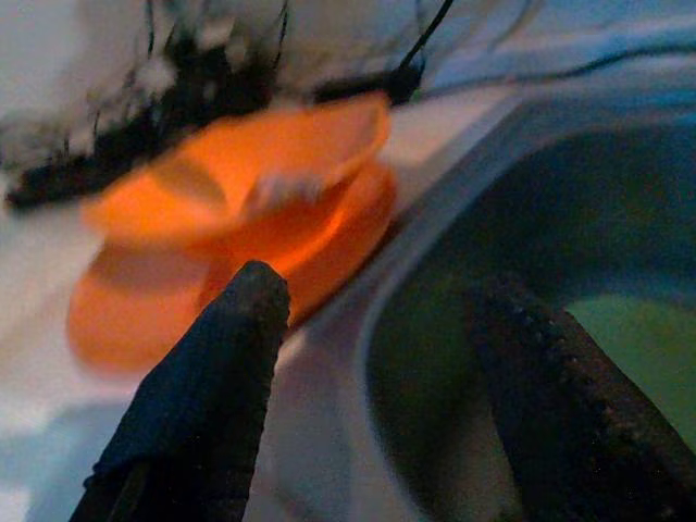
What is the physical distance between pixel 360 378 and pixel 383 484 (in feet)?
0.152

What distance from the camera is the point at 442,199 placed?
28.9 cm

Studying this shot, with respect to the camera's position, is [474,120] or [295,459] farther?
[474,120]

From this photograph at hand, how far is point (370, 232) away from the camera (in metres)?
0.243

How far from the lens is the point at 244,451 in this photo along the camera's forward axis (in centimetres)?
6.9

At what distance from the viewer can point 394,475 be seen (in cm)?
13.9

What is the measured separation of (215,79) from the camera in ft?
1.984

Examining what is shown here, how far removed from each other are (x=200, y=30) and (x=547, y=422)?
2.203ft

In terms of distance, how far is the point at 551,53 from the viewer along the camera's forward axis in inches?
16.16

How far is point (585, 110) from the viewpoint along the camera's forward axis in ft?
1.133

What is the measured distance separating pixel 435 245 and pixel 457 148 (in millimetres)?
138

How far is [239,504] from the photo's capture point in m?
0.067

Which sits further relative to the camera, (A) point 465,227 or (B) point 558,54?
(B) point 558,54

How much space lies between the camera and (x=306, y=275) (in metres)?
0.229

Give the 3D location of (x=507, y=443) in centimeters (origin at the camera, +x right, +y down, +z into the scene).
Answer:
(3.0, 3.5, 7.9)

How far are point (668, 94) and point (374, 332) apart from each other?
31.2cm

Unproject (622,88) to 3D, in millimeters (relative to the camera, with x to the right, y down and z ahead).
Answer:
(232, -138, 355)

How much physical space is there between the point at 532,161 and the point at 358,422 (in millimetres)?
248

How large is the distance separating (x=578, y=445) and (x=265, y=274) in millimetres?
65

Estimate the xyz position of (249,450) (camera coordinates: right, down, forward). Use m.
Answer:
(-0.015, 0.032, 0.071)

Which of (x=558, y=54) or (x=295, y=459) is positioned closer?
(x=295, y=459)

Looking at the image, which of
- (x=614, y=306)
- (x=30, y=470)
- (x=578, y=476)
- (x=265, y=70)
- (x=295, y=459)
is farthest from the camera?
(x=265, y=70)

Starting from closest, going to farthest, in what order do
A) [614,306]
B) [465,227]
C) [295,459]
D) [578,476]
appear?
[578,476]
[295,459]
[465,227]
[614,306]
